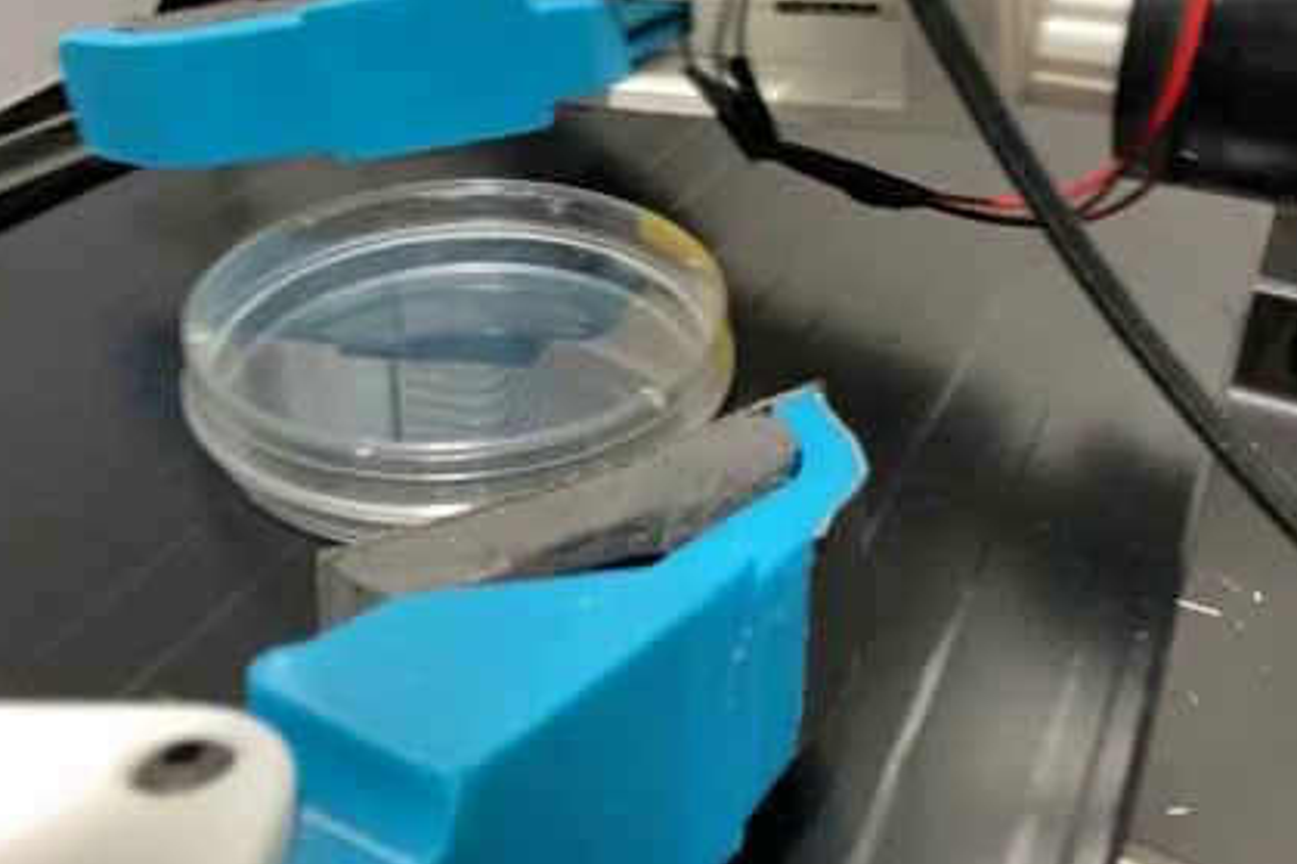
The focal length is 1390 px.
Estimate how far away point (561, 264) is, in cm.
26.5
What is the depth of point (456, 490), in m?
0.200
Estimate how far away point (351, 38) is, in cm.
26.0
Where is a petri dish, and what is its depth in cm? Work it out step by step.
Position in the image: (428, 348)
Opposite edges: (185, 410), (720, 276)
Apparent size = √((720 - 185)² + (410 - 276)²) = 552 px
Physical size ≈ 9.0 cm
Depth = focal length × physical size / apparent size = 1390 × 9.0 / 552 = 22.7 cm
